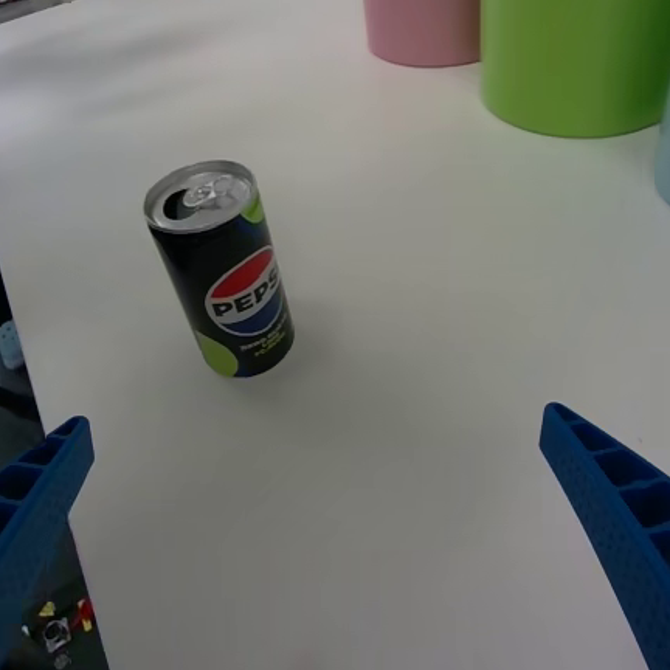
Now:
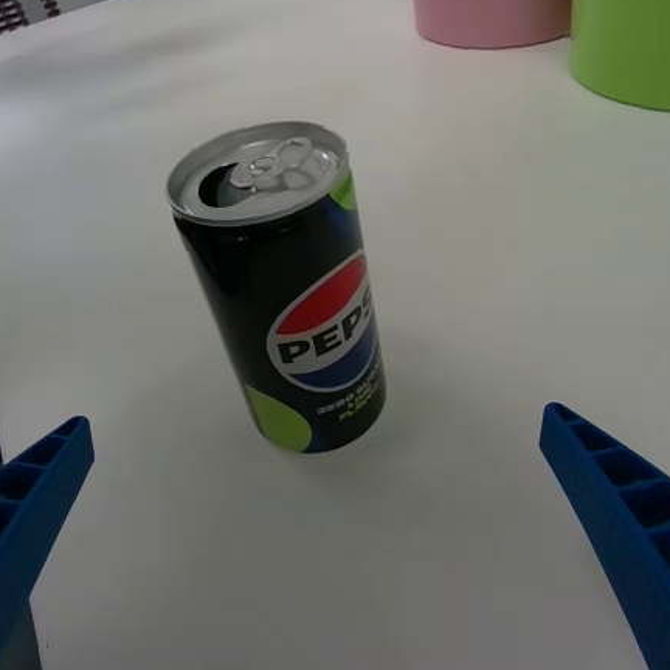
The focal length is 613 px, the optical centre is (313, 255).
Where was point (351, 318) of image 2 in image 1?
[260, 289]
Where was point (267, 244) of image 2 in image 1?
[202, 243]
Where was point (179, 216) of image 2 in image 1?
[150, 225]
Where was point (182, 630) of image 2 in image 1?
[150, 479]
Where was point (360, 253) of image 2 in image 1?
[267, 248]
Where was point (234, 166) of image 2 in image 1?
[186, 191]
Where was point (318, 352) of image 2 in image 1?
[238, 310]
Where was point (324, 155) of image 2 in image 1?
[242, 184]
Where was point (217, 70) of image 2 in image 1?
[198, 75]
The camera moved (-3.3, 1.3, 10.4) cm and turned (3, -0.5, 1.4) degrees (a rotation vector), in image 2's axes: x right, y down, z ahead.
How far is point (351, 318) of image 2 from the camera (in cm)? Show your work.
In image 1: (260, 289)
Lens distortion: small
With the camera's turn undone = (260, 289) rotated by (-3, 0.5, -1.4) degrees = (266, 323)
Parallax in x = 266 - 351 = -85 px
Pixels from centre = 266 - 313 = -47 px
Depth = (focal length * move right - pixels from centre * move ahead) / parallax = (613 * (-3.3) - (-47) * 10.4) / (-85) = (-2022.9 - (-488.8)) / (-85) = -1534.1 / (-85) = 18.0 cm
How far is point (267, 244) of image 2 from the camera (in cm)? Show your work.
In image 1: (202, 243)
Lens distortion: small
With the camera's turn undone = (202, 243) rotated by (-3, 0.5, -1.4) degrees = (208, 278)
Parallax in x = 208 - 267 = -59 px
Pixels from centre = 208 - 313 = -105 px
Depth = (focal length * move right - pixels from centre * move ahead) / parallax = (613 * (-3.3) - (-105) * 10.4) / (-59) = (-2022.9 - (-1092)) / (-59) = -930.9 / (-59) = 15.8 cm
